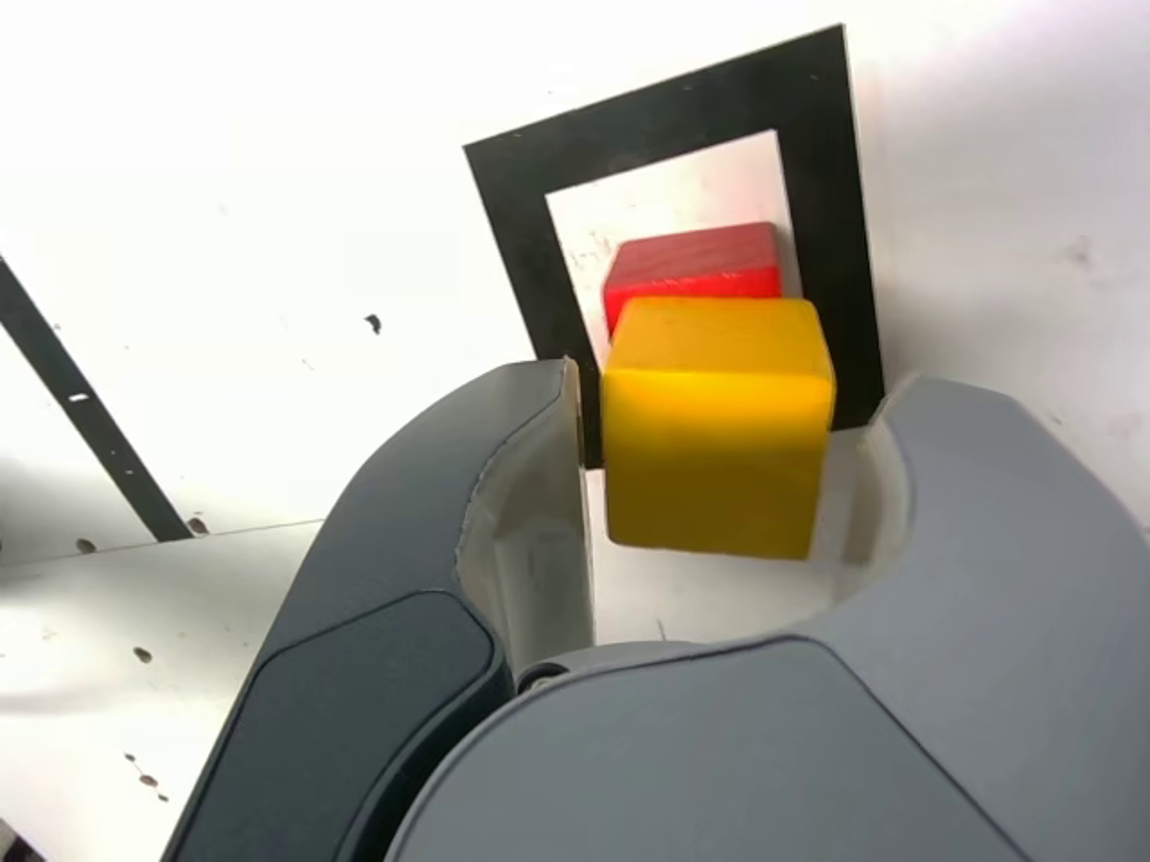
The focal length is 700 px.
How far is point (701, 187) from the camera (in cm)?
18.3
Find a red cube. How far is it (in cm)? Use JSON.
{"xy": [692, 277], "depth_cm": 15.6}
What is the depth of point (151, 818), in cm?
42.6
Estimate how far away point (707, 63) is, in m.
0.169
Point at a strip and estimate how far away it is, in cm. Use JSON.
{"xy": [72, 387], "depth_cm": 26.0}
